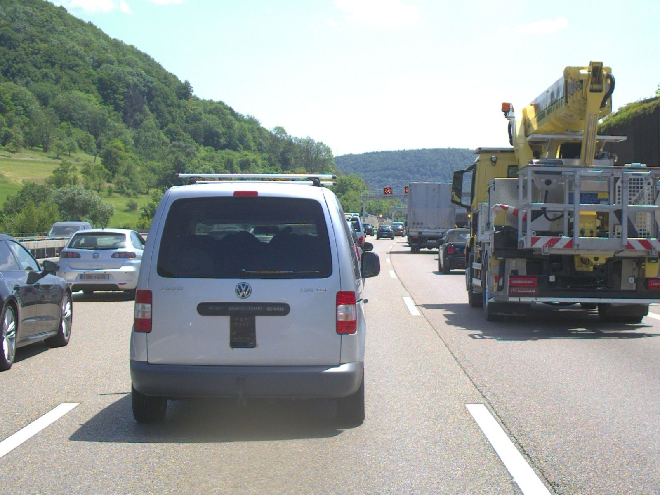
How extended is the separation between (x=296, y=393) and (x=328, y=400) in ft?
0.79

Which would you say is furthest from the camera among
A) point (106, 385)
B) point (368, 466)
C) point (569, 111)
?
point (569, 111)

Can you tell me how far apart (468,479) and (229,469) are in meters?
1.52

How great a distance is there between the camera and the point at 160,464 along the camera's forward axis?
9.01 meters

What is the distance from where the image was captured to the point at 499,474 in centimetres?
862

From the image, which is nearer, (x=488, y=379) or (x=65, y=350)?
(x=488, y=379)

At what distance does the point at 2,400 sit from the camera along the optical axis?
1216cm

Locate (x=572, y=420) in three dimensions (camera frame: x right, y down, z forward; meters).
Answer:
(1.86, 1.32, 10.82)

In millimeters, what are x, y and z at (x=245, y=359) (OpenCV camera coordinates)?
(-576, 758, 9667)

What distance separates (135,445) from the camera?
974cm

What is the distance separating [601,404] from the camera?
11.9 metres

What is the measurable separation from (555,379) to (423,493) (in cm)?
604

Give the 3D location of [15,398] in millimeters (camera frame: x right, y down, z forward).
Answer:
(-2702, 1290, 12165)

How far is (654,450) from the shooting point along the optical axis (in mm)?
9471

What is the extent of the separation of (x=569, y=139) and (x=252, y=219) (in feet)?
33.4

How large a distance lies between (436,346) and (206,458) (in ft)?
28.4

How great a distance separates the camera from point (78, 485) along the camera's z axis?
26.9 feet

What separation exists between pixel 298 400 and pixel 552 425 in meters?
2.21

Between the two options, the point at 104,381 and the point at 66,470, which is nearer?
the point at 66,470

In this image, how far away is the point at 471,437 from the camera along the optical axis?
10.1 metres

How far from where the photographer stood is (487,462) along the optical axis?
9.02m

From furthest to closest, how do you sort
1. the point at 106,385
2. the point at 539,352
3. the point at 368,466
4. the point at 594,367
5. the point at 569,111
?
the point at 569,111, the point at 539,352, the point at 594,367, the point at 106,385, the point at 368,466

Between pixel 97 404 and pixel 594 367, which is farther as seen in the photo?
pixel 594 367
